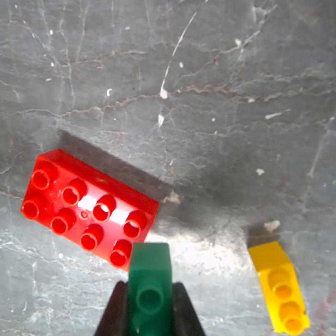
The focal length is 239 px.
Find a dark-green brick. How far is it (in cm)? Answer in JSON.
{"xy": [149, 261], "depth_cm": 8.8}
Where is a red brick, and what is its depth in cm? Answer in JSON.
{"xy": [89, 206], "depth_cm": 11.8}
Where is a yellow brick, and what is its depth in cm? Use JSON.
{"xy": [280, 286], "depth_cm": 10.8}
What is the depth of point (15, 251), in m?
0.151
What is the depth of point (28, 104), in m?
0.132
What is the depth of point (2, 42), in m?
0.128
